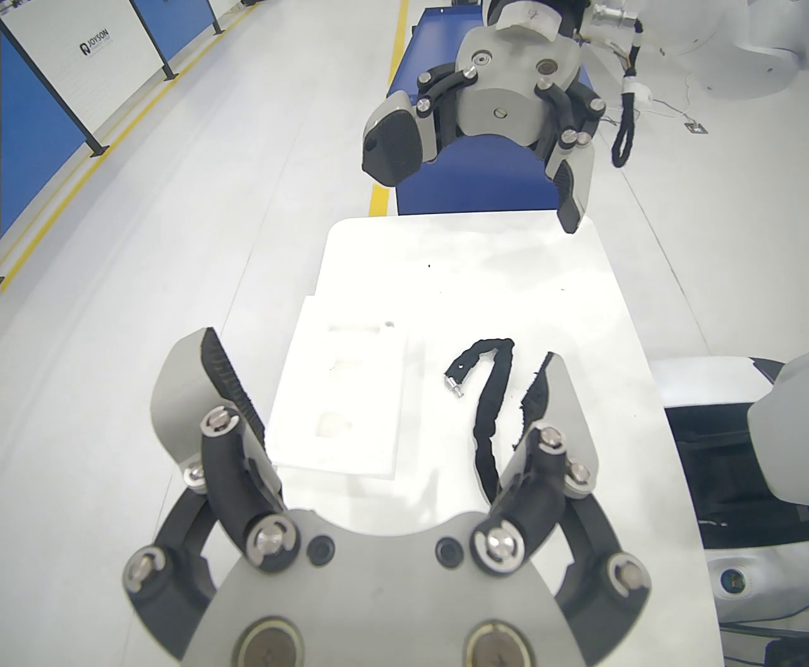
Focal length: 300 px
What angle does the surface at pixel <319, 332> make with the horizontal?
8 degrees.
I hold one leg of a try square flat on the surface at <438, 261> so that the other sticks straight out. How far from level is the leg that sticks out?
90 degrees.
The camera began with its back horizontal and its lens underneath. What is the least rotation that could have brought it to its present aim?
31 degrees.
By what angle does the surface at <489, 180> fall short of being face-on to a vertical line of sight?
87 degrees.
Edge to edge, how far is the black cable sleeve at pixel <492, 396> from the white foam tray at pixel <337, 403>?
7.2 centimetres.
